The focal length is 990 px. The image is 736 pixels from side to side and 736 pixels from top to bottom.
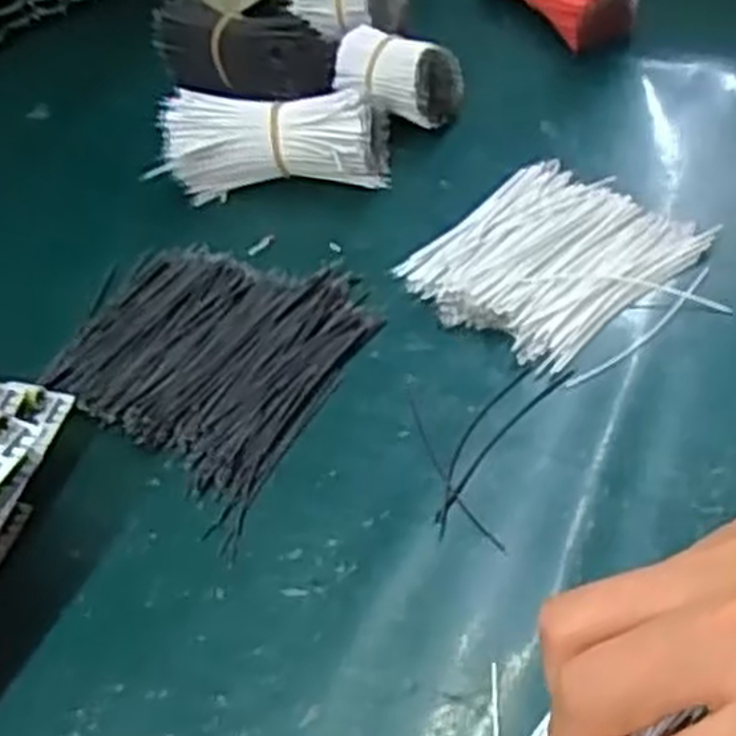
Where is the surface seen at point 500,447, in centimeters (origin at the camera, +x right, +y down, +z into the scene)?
(4.7, 2.8, 34.1)

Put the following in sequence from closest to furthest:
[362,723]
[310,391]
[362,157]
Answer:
1. [362,723]
2. [310,391]
3. [362,157]

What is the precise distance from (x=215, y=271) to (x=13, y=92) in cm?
17.7

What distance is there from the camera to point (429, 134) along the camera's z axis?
0.462 m

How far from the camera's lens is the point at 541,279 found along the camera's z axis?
0.381 m

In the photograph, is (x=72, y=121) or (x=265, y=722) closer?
(x=265, y=722)

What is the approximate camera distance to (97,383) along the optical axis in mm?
376

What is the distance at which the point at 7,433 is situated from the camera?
299mm

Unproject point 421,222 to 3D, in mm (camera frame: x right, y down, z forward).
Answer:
(24, -59, 424)

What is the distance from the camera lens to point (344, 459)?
34.8 centimetres

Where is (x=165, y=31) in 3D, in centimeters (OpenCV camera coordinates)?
(-9.0, -15.0, 47.9)

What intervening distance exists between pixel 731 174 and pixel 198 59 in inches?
9.49

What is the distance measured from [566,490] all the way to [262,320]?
13.7cm

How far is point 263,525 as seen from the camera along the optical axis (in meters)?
0.333

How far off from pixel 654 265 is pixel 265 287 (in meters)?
0.154

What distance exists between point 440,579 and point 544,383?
3.50 inches

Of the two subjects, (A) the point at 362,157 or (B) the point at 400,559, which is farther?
(A) the point at 362,157

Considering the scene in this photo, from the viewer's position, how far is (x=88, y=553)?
335mm

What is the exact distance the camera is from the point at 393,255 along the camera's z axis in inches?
16.25

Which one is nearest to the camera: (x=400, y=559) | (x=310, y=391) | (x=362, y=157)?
(x=400, y=559)

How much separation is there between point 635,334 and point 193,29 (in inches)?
9.60

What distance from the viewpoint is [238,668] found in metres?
0.299

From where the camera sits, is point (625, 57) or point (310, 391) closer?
point (310, 391)
